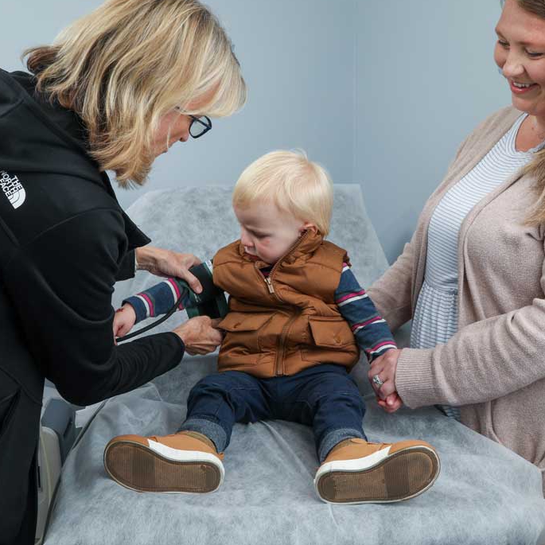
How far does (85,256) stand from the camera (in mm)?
1013

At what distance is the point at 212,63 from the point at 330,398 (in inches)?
27.9

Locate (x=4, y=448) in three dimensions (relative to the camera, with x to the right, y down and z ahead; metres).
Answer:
(-0.40, 0.27, 1.07)

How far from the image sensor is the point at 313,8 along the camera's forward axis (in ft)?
9.51

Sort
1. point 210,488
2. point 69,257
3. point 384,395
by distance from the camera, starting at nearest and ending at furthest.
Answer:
point 69,257, point 210,488, point 384,395

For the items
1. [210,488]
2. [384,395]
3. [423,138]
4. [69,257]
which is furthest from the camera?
[423,138]

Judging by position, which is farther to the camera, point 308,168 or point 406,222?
point 406,222

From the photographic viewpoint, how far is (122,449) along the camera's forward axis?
4.00ft

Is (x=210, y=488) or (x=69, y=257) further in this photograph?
(x=210, y=488)

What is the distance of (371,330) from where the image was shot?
160 cm

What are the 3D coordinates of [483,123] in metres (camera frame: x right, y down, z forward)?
(0.50, -0.35, 1.68)

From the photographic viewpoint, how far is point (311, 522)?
1139mm

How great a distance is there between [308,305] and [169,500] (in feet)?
1.87

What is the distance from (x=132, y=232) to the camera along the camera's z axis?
3.89 feet

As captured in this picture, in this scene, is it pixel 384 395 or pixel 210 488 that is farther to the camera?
pixel 384 395

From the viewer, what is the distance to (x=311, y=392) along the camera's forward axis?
60.0 inches

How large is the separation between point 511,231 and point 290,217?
1.61 feet

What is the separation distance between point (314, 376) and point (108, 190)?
67 cm

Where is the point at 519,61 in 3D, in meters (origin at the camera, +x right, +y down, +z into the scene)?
(0.47, -0.40, 1.35)

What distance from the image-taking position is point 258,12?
2.73 meters

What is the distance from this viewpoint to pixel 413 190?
2850 mm

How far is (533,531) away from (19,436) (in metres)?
0.84

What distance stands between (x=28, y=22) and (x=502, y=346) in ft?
5.65
